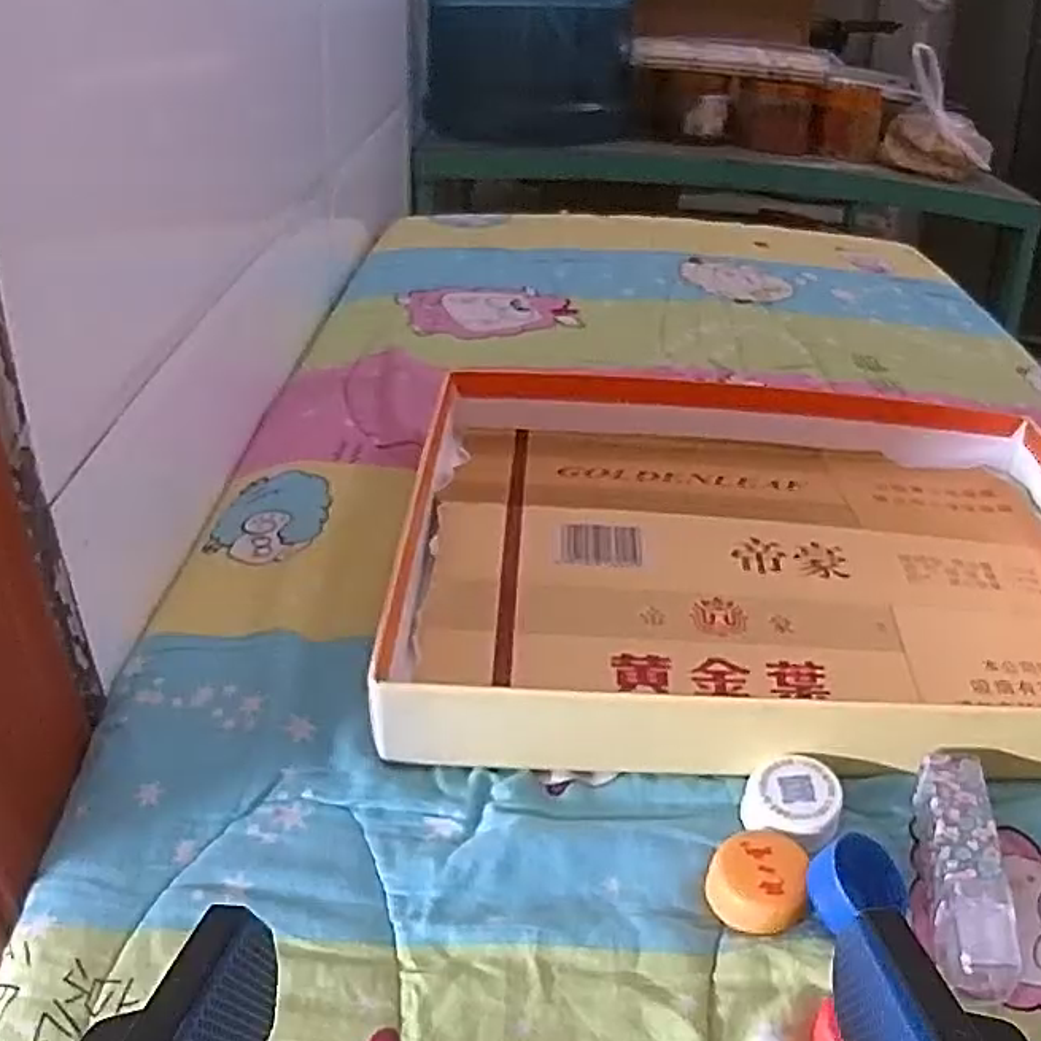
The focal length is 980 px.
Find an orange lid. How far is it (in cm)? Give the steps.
Position in the image: (760, 876)
Opposite edges: (706, 880), (805, 884)
Span in the image = √((805 - 706)² + (884 - 880)²) = 99 px
Actual span ≈ 2.8 cm
Distance = focal length · actual span / span in the image = 980 · 2.8 / 99 = 27.7 cm
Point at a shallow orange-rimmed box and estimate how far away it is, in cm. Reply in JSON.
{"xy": [417, 717], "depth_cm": 29.0}
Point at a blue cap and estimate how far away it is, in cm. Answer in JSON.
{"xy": [859, 876], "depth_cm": 25.9}
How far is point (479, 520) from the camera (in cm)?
39.9
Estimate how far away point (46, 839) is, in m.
0.276
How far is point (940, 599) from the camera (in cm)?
37.6
